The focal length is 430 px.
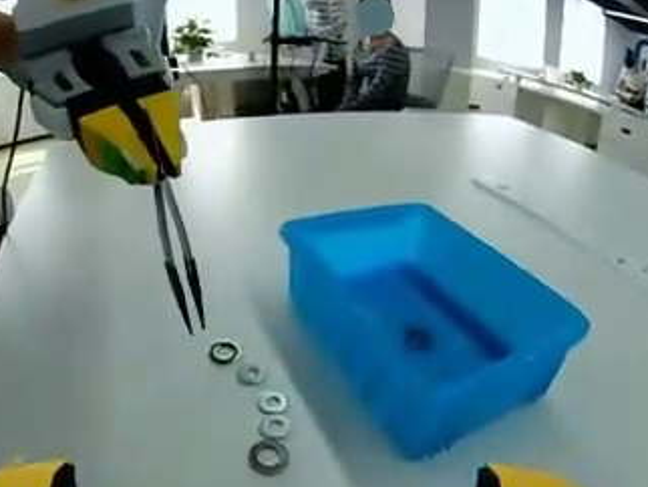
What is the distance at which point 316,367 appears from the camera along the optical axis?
0.237 meters

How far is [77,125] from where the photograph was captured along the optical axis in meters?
0.171

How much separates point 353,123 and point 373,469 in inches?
29.25

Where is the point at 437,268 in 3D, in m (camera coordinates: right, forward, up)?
(0.087, 0.316, -0.018)

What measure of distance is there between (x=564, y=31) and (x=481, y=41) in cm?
160.5

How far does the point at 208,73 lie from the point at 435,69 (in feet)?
4.172

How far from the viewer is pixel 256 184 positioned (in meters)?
0.499

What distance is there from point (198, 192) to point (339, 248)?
233mm

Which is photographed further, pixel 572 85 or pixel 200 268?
pixel 572 85

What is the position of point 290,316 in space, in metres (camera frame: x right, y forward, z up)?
(-0.022, 0.277, -0.048)

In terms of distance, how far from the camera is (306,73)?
91.37 inches

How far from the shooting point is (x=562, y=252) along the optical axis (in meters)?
0.391

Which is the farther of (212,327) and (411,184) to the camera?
(411,184)

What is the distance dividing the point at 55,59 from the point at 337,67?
2.447 m

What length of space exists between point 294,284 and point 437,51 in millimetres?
2313

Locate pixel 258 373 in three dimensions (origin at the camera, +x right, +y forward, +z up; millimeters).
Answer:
(-36, 228, -72)

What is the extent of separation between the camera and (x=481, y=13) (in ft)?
13.685

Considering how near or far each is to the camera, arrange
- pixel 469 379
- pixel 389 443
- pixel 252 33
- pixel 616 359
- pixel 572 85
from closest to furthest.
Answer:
1. pixel 469 379
2. pixel 389 443
3. pixel 616 359
4. pixel 252 33
5. pixel 572 85

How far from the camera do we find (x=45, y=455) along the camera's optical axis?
15.7cm

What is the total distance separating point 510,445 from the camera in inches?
7.43

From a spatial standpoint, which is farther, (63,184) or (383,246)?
(63,184)

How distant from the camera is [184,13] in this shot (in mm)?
3499

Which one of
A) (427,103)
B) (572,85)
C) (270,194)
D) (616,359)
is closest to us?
(616,359)
